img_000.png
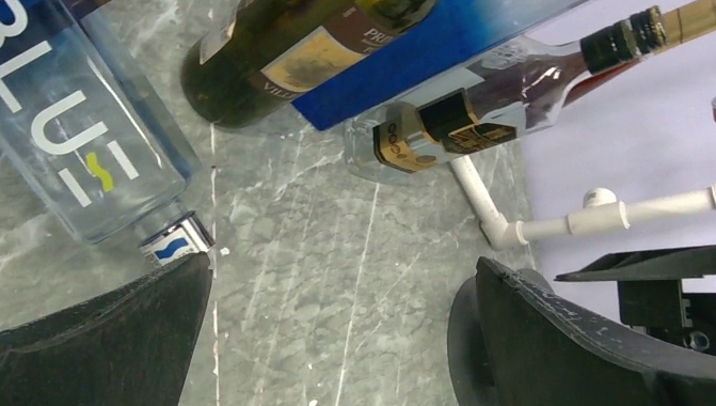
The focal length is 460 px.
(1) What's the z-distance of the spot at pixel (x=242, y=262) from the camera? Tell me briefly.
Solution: I'd say 0.353 m.
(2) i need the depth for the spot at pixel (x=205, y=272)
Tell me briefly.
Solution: I'd estimate 0.146 m.
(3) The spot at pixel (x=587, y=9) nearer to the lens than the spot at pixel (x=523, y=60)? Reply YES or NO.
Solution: NO
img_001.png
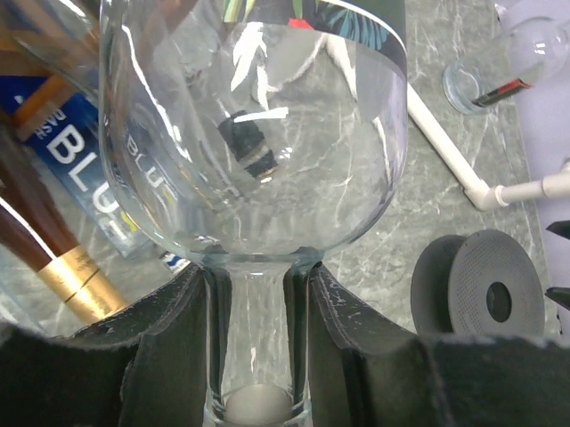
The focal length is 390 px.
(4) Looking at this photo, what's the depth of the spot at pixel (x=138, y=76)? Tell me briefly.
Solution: It's roughly 0.087 m from the lens.
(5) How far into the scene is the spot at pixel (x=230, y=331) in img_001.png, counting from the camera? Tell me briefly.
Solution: Roughly 0.111 m from the viewpoint.
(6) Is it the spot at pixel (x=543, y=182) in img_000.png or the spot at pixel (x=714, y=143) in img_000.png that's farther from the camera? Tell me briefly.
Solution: The spot at pixel (x=543, y=182) in img_000.png is more distant.
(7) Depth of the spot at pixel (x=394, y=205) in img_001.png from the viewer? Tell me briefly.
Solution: Estimated at 0.553 m.
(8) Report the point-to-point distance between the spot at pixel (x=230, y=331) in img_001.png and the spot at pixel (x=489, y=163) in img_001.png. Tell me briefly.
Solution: roughly 0.685 m
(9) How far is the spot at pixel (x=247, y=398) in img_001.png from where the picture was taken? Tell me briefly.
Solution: It's roughly 0.110 m from the lens.
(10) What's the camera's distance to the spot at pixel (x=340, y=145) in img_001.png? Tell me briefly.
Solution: Maybe 0.096 m.
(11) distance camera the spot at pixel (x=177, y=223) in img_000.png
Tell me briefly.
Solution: Its depth is about 0.231 m.
